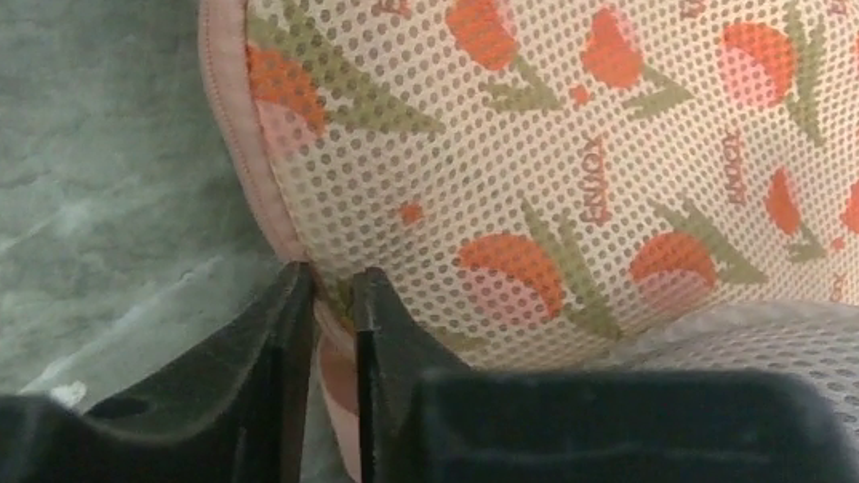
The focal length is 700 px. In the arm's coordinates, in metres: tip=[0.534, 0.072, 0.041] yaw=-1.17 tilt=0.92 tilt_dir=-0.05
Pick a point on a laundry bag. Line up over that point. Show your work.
Laundry bag: at (597, 55)
Going straight down, the gripper lands at: (273, 259)
Error right in the image ≈ 0.067 m
Error up in the image ≈ 0.051 m
Image right, in the arm's axes = (cos(yaw), sin(yaw)) = (cos(-1.17), sin(-1.17)) = (0.390, -0.921)
Image up, in the arm's axes = (-sin(yaw), cos(yaw)) = (0.921, 0.390)
Move = error right · image right + error up · image up = 0.067 · (0.390, -0.921) + 0.051 · (0.921, 0.390) = (0.073, -0.042) m
Goal = tip + move = (0.534, 0.072) + (0.073, -0.042) = (0.607, 0.030) m
Length of the move = √(0.073² + (-0.042)²) = 0.084 m
Lined up already (within 0.02 m)? 0.084 ≥ 0.02, so no
